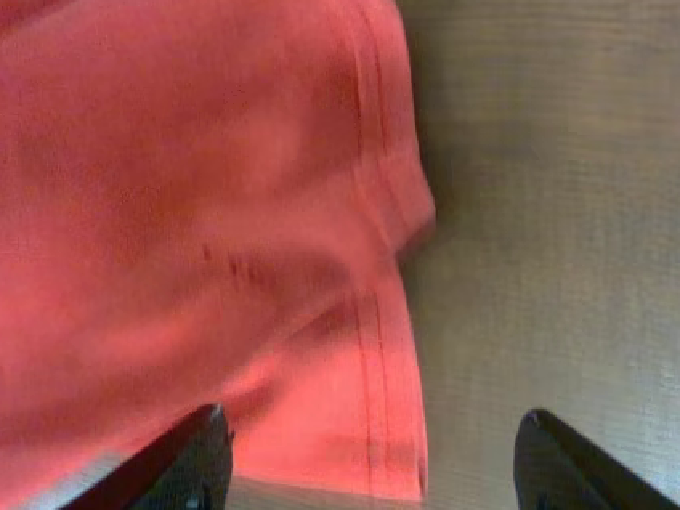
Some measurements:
lateral correction for the fabric at (x=146, y=196): left 7 cm
jaw tips to the fabric at (x=146, y=196) forward along the approach axis: 8 cm
